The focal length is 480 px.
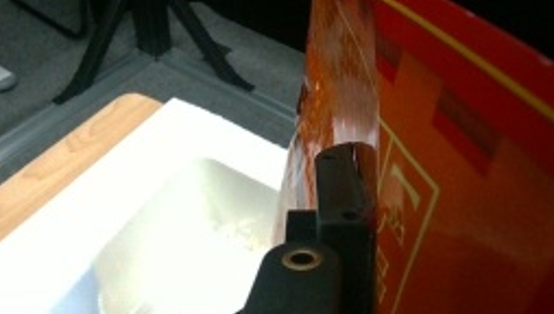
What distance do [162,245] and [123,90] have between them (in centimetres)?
115.4

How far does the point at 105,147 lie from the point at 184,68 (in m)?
1.061

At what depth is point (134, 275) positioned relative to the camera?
0.380 meters

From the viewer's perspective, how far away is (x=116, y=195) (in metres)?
0.469

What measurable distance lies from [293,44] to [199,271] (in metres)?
1.161

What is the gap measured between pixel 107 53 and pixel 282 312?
1.655 m

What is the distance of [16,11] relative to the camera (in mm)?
1706

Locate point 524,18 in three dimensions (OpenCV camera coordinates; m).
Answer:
(0.553, -0.310, 1.023)

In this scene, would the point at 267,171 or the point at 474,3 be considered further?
the point at 474,3

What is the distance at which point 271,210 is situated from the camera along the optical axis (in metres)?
0.398

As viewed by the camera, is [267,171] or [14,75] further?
[14,75]

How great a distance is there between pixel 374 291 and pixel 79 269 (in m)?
0.387

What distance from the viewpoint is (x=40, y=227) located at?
0.439 metres

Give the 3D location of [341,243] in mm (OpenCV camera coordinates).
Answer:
(11, 15, 82)

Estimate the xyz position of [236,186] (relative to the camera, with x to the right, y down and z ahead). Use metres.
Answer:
(-0.033, 0.025, 0.400)

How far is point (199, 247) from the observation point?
43.5 cm

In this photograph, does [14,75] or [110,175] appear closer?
[110,175]

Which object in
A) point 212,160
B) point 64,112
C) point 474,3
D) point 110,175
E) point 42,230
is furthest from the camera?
point 64,112

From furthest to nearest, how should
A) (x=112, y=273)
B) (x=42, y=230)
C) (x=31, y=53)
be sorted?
(x=31, y=53) > (x=42, y=230) > (x=112, y=273)

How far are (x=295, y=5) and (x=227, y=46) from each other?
1.165 ft

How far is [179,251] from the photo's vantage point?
0.424m

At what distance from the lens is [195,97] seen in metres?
1.470

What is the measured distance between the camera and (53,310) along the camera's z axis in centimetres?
38.9
